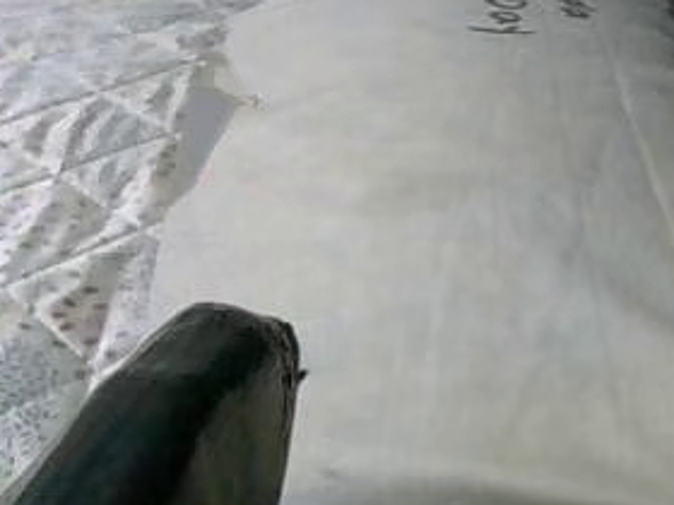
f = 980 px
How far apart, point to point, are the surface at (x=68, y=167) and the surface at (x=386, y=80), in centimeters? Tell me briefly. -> Straight-line distance, the surface at (x=68, y=167) to the surface at (x=386, y=80): 34.5cm.
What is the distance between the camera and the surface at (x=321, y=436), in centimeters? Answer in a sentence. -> The picture puts the surface at (x=321, y=436) at a depth of 30.7cm.
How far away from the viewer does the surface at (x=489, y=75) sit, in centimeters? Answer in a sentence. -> From the lens, the surface at (x=489, y=75) is about 43.9cm away.
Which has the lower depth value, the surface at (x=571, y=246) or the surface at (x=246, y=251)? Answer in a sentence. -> Checking the surface at (x=571, y=246) against the surface at (x=246, y=251), the one with less depth is the surface at (x=571, y=246).
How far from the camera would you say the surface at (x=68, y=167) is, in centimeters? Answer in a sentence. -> In this image, the depth of the surface at (x=68, y=167) is roughly 73.0cm.
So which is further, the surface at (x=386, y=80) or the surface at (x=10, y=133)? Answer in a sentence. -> Comparing the surface at (x=10, y=133) and the surface at (x=386, y=80), the more distant object is the surface at (x=10, y=133).
